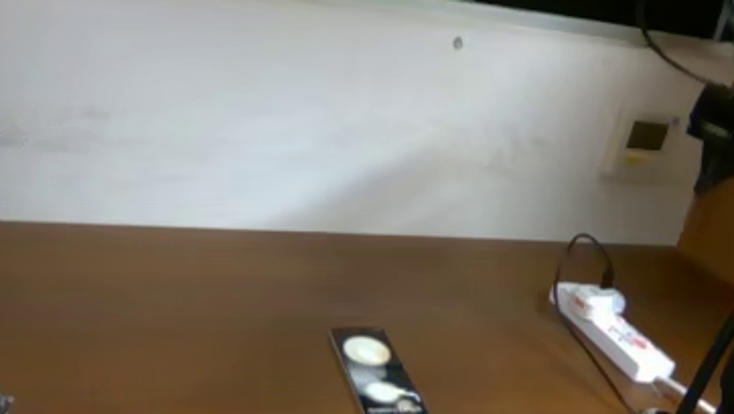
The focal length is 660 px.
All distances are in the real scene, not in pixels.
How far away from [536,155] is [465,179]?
0.445 feet

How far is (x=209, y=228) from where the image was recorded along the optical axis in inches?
40.14

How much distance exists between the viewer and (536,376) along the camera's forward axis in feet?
2.686

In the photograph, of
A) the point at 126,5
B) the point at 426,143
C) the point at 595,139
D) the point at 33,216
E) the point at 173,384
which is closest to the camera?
the point at 173,384

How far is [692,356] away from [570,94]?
455mm

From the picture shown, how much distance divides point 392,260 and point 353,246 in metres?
0.068

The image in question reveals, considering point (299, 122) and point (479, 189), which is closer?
point (299, 122)

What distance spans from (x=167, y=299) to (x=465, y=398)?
38.0 cm

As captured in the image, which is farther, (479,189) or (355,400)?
(479,189)

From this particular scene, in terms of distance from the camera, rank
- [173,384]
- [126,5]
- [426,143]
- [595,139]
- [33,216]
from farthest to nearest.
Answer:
[595,139] > [426,143] > [33,216] > [126,5] > [173,384]

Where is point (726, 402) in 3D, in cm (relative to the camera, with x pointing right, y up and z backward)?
(15.2, -8.3, -28.7)

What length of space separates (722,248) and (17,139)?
1.214 meters

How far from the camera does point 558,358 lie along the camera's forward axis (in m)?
0.865

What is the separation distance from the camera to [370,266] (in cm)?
100.8

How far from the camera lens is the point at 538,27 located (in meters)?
1.068

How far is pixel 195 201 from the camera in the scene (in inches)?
39.13

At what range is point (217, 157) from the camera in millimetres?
978

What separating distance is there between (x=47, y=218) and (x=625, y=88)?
0.965 meters

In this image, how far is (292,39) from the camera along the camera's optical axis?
0.947 m

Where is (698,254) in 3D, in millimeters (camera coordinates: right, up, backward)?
(641, -93, -1311)

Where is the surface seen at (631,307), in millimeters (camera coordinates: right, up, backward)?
(411, -157, -1051)

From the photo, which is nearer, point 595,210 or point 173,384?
point 173,384

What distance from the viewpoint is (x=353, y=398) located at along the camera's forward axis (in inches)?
27.81
